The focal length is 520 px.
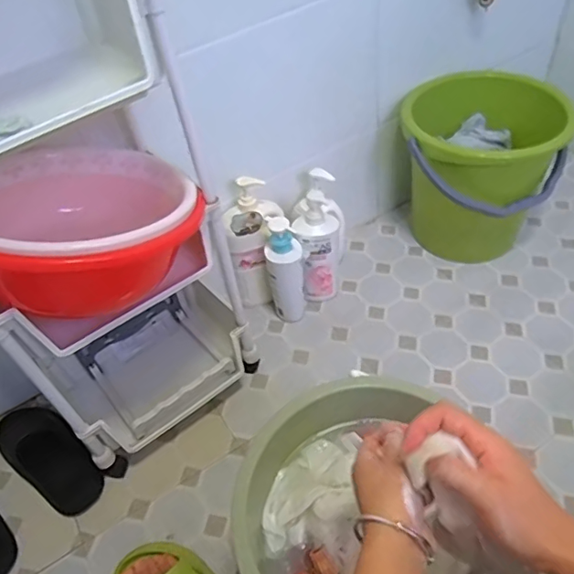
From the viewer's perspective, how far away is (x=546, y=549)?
336 millimetres

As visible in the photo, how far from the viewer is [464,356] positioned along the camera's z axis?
3.331ft

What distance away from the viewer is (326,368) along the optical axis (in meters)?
1.028

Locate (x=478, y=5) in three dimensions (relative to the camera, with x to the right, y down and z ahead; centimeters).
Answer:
(39.0, -57.5, 105.1)

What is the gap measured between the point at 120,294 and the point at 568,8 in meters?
1.249

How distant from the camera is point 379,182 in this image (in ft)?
4.064

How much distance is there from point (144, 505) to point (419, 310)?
0.658 m

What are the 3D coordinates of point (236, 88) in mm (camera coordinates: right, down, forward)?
(-104, -409, 1061)

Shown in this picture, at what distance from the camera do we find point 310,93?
1.095 metres

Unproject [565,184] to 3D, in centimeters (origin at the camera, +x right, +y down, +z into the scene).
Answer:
(71.0, -26.2, 131.5)

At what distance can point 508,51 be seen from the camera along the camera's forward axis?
1.349 metres

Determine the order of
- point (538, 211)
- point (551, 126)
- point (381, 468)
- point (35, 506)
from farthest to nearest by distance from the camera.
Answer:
1. point (538, 211)
2. point (551, 126)
3. point (35, 506)
4. point (381, 468)

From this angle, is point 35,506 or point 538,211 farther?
point 538,211

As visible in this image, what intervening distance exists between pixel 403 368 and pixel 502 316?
9.92 inches

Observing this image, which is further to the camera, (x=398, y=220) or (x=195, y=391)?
(x=398, y=220)

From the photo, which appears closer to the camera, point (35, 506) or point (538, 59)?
point (35, 506)

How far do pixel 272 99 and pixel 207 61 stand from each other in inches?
6.15

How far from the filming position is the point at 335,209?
3.534 ft

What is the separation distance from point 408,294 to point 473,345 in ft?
0.590

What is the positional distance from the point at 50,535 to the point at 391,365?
67.0cm

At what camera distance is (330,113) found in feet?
3.701

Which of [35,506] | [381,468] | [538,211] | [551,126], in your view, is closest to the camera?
[381,468]

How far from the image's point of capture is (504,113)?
1128 millimetres
